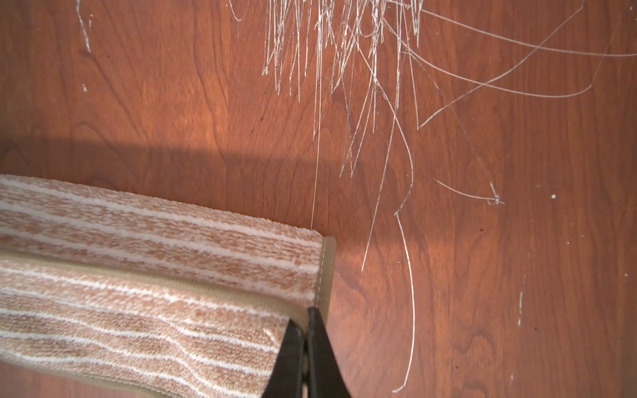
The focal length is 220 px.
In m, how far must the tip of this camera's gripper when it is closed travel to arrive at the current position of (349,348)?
0.083

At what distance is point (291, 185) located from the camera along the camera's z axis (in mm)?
160

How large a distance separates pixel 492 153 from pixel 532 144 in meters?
0.027

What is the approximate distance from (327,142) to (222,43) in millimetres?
103

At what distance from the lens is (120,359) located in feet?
0.513

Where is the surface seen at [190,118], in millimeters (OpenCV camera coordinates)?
(-87, -53, 165)

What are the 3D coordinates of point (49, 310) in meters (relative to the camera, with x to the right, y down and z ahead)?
(-0.174, 0.072, 0.149)

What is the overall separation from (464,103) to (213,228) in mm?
187

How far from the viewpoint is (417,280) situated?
15.4 cm

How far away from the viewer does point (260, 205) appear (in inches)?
6.34

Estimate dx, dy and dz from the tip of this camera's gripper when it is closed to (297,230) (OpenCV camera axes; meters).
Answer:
(-0.009, -0.029, 0.058)

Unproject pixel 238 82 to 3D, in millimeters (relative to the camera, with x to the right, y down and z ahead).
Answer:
(-51, -77, 162)

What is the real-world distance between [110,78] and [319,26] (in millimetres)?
161

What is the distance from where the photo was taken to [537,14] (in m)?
0.151

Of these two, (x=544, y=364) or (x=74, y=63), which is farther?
(x=74, y=63)

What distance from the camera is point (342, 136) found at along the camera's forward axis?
0.158 meters

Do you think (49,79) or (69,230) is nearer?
(69,230)

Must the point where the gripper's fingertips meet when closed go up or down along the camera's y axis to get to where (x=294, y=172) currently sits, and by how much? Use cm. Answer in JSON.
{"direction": "up", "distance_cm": 6.7}

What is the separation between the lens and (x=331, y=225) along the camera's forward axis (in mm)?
158

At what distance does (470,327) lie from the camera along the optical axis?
0.151 meters

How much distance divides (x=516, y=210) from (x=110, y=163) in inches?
11.51

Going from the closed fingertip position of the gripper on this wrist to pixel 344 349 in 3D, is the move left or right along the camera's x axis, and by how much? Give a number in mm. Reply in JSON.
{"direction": "right", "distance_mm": 24}

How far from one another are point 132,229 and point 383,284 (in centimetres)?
16.6

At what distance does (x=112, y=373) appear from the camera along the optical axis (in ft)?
0.523
